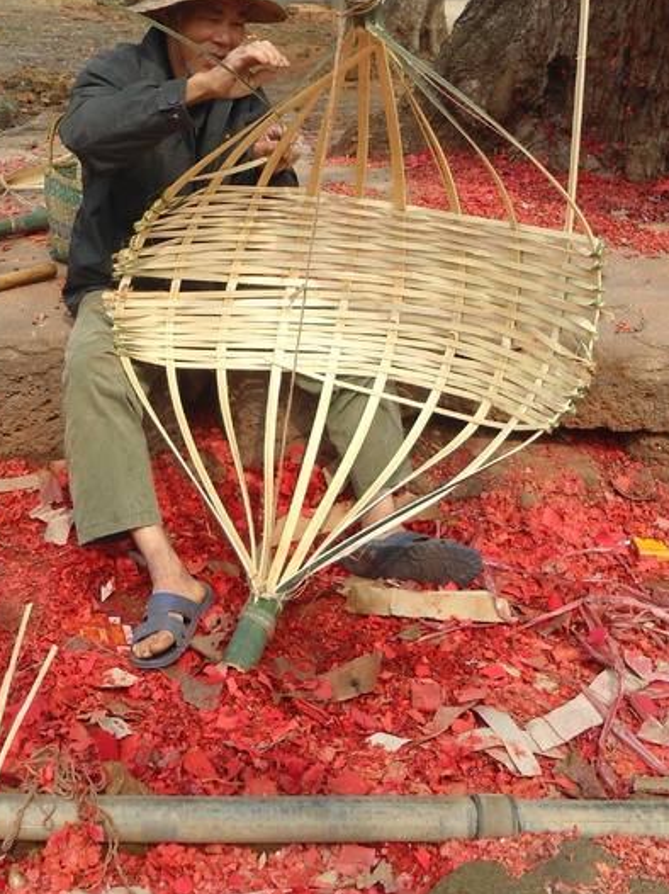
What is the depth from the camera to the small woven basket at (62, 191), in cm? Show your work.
Opposite edges: (62, 118), (61, 263)
True size across the line of sight ≈ 38.9 cm
Size in the image = √((62 - 61)² + (263 - 118)²) = 145 px
Focal length ≈ 1070 px
Depth = focal length × true size / size in the image = 1070 × 38.9 / 145 = 287.1 cm
